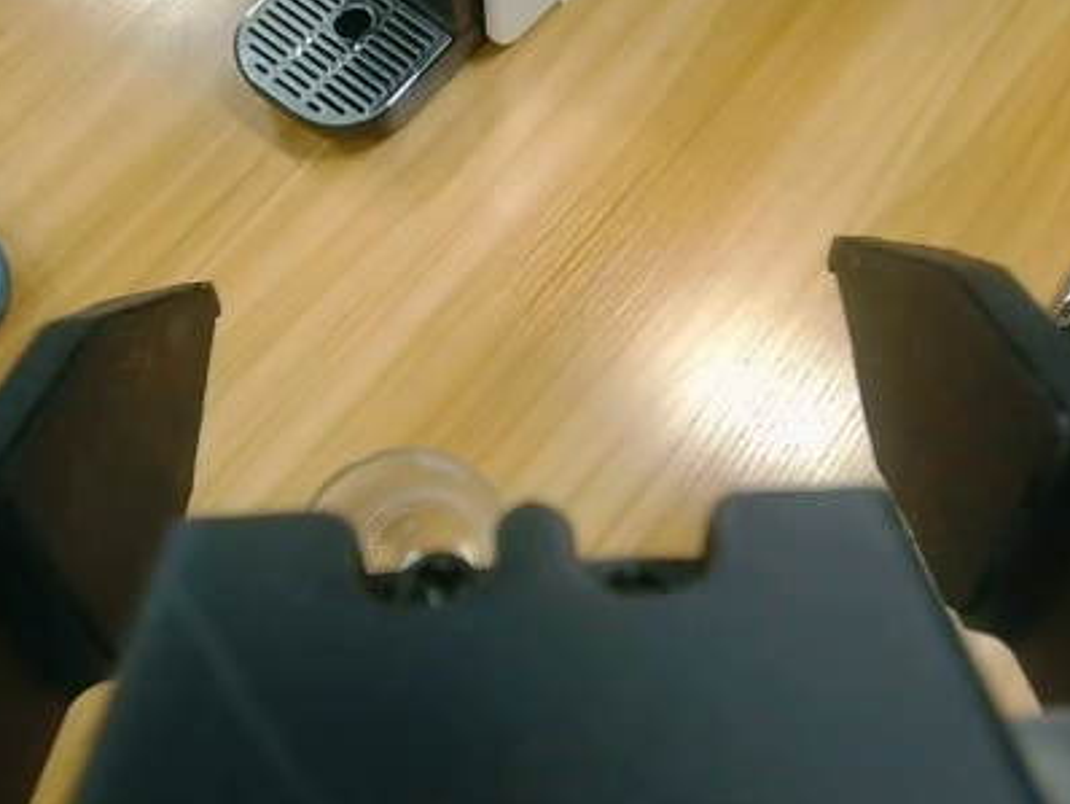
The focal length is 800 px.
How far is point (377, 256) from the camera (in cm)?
36.1
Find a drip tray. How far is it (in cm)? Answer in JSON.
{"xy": [337, 49], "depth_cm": 36.1}
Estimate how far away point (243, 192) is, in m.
0.368
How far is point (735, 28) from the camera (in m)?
0.397
